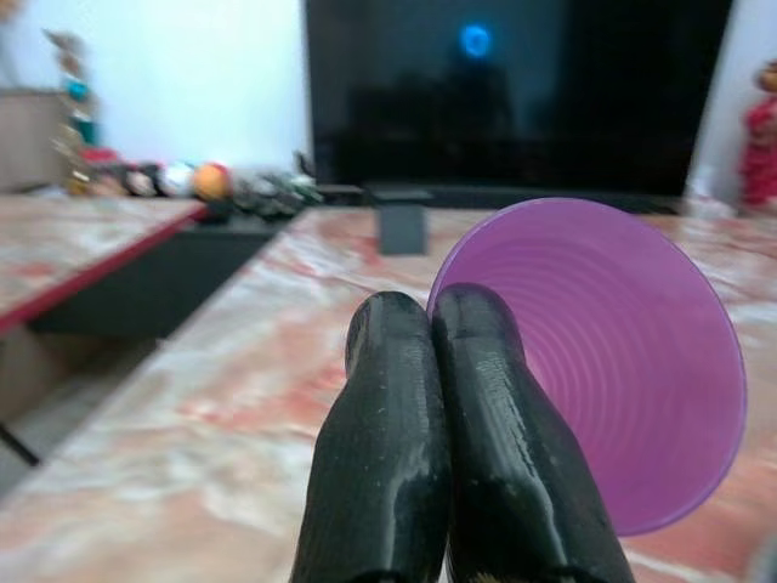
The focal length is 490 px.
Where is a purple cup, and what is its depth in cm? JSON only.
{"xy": [629, 337], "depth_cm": 13.4}
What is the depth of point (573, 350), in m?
0.145
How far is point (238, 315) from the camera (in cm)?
50.3
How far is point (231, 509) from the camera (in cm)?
27.7
